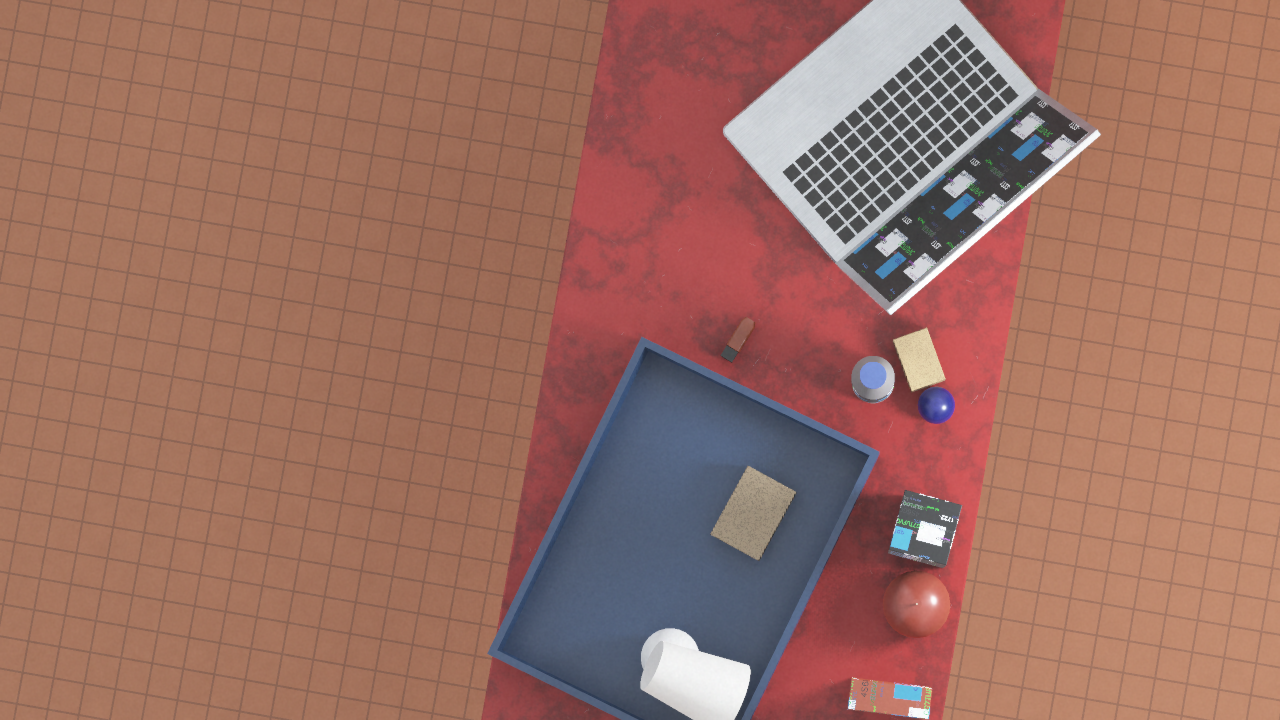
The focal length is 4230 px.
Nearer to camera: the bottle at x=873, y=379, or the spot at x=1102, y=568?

bottle at x=873, y=379

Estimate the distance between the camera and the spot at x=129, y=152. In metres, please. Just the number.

5.60

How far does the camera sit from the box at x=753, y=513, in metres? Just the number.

4.83

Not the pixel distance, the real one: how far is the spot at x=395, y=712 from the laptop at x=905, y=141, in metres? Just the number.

1.16

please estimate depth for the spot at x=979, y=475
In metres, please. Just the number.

4.85

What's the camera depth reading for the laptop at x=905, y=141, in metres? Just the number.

4.87

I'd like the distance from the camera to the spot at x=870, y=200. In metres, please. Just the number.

4.87

